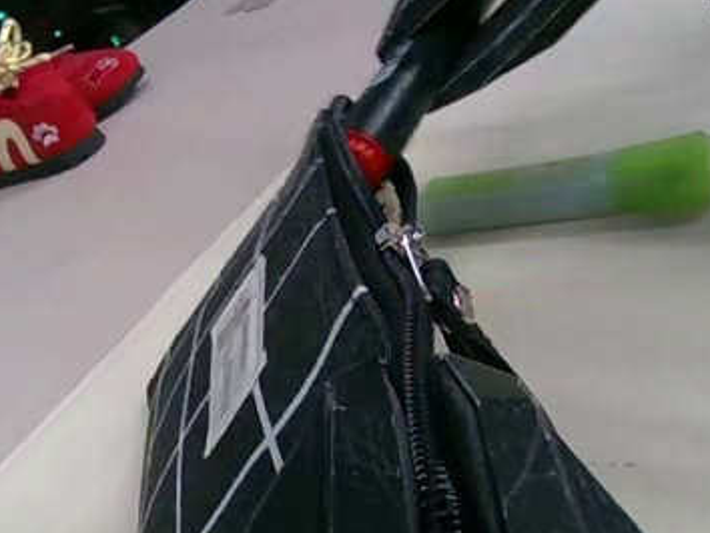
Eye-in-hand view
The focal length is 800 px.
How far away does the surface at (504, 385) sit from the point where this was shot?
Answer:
8.3 centimeters
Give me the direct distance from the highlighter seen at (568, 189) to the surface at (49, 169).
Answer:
39.6 centimeters
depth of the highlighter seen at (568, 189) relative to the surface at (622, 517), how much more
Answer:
21.1 centimeters
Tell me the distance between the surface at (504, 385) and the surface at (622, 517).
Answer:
2.0 centimeters
